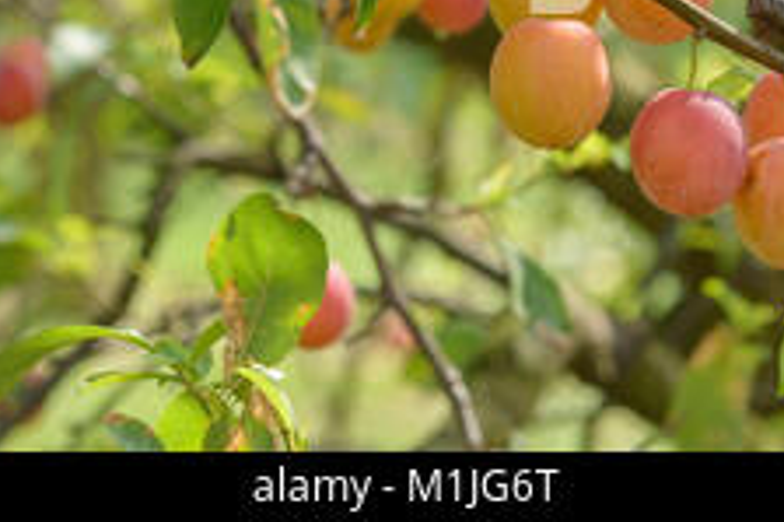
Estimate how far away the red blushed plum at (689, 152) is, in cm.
101.9
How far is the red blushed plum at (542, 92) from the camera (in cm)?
103.0
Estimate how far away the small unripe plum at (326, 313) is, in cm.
124.0
